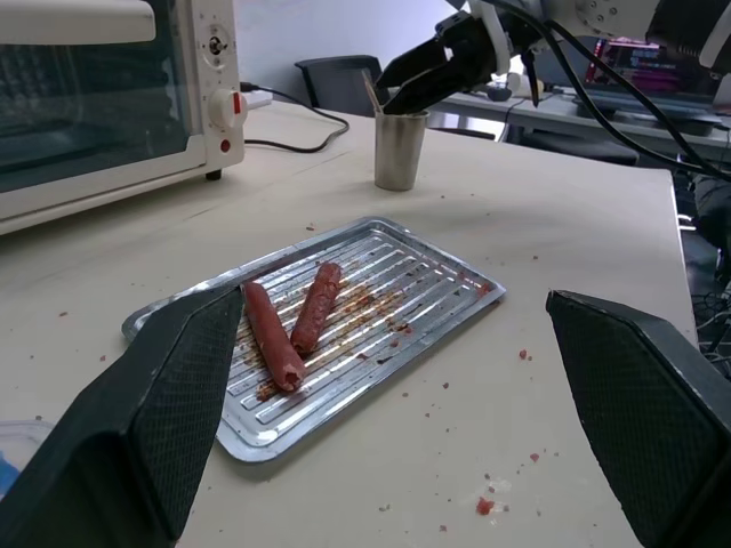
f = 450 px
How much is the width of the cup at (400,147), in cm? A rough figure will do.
roughly 5cm
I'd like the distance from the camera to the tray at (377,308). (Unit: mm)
roughly 301mm
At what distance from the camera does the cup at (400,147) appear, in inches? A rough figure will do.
roughly 19in
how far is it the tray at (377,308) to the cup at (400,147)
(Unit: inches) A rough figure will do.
roughly 10in
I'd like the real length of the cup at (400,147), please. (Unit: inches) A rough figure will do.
roughly 3in
